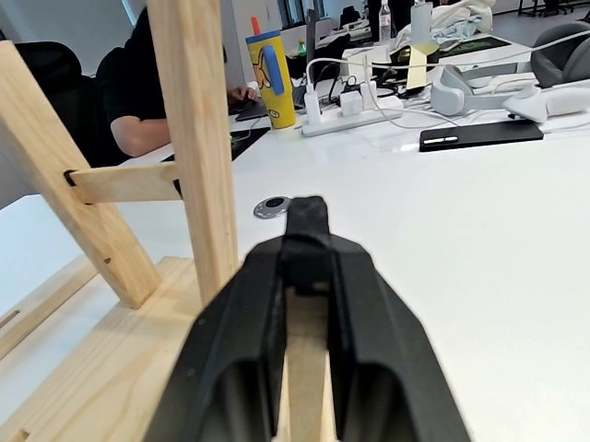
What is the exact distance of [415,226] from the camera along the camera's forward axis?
0.963ft

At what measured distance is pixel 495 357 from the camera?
175 mm

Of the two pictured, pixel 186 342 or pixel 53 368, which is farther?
pixel 53 368

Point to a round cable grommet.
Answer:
(274, 205)

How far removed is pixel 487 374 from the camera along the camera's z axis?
16.8cm

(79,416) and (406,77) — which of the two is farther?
(406,77)

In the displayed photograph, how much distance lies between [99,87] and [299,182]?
32.33 inches

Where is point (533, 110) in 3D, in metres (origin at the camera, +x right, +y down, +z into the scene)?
(0.345, -0.183, 0.410)

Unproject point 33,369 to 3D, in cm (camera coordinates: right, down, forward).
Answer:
(-24.2, 12.4, 25.1)

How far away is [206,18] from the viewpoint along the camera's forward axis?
131 millimetres

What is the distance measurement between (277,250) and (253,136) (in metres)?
0.704

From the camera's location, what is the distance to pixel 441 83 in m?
0.549

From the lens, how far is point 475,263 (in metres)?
0.238

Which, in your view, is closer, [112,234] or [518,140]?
[112,234]

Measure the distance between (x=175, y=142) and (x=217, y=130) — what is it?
2.3 centimetres

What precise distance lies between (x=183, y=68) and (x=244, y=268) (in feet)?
0.356

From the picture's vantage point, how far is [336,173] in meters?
0.443

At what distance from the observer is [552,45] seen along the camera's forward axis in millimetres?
497
